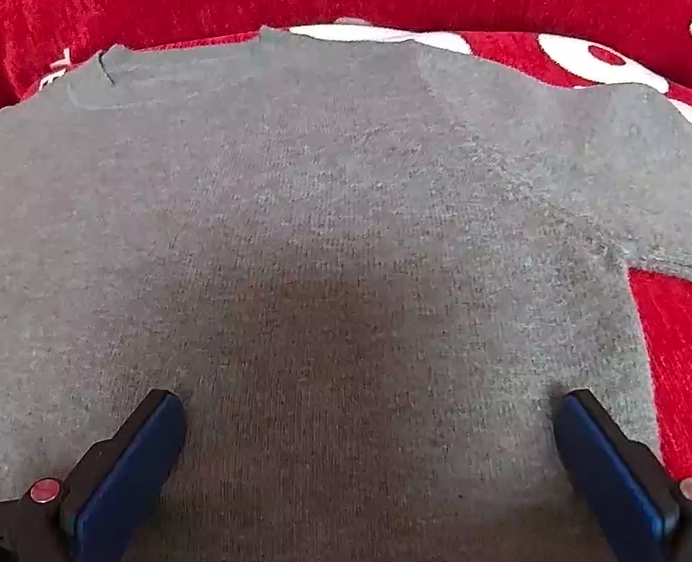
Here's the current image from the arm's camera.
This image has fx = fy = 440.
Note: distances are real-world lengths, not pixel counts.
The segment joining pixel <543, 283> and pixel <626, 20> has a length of 28.9 centimetres.
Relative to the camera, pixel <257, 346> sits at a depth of 12.4 centimetres.
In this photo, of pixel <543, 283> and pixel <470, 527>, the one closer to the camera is pixel <470, 527>.
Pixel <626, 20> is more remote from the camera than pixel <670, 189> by 9.0 centimetres.
